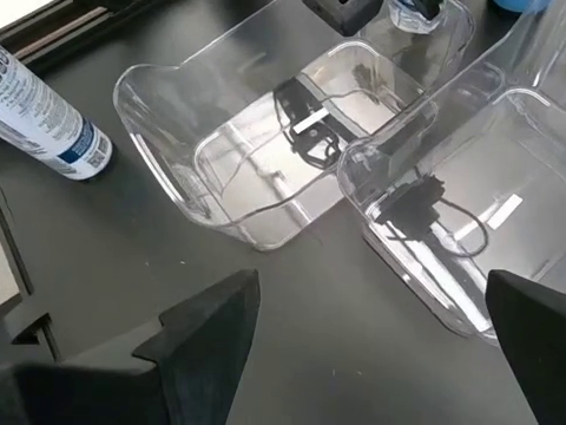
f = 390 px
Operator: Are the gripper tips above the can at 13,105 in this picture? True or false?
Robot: False
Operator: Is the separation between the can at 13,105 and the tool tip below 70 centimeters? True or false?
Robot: True
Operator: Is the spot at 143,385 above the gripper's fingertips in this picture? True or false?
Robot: False
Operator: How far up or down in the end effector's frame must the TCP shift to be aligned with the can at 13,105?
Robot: Up by 3.2 centimeters
